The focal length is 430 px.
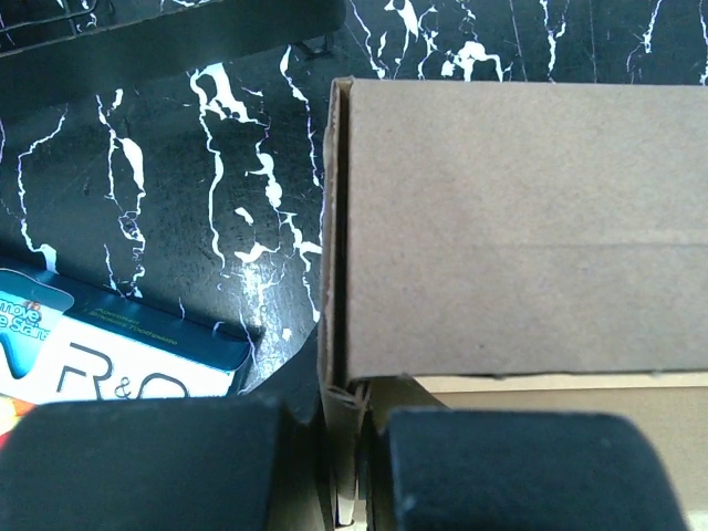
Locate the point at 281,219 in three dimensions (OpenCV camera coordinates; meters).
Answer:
(-0.039, -0.026, 0.229)

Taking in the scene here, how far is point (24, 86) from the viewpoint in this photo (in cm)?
17.0

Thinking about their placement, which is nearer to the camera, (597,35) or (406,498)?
(406,498)

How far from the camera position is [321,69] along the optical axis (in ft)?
0.718

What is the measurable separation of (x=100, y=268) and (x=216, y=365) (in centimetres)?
9.2

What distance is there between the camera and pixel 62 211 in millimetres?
228

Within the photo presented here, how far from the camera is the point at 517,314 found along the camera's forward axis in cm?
6.3

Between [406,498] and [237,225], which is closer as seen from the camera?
[406,498]

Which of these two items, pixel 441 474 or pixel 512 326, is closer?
pixel 441 474

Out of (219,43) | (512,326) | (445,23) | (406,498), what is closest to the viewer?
(406,498)

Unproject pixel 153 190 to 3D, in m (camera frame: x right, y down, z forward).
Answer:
(-0.107, -0.042, 0.226)

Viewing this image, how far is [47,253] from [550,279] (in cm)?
25.6

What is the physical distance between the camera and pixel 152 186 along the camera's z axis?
0.226m

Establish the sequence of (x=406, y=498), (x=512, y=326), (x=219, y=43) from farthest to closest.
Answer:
(x=219, y=43), (x=512, y=326), (x=406, y=498)

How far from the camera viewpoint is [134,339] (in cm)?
19.8

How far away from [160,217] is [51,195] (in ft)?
0.194

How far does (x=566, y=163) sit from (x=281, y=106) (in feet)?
0.581

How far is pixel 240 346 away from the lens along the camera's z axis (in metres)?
0.228

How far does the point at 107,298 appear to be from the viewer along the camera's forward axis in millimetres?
226

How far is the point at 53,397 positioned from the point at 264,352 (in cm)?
10.0

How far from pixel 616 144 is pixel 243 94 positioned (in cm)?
19.0

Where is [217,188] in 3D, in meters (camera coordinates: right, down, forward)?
(-0.073, -0.043, 0.227)

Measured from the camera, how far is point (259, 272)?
0.763 ft
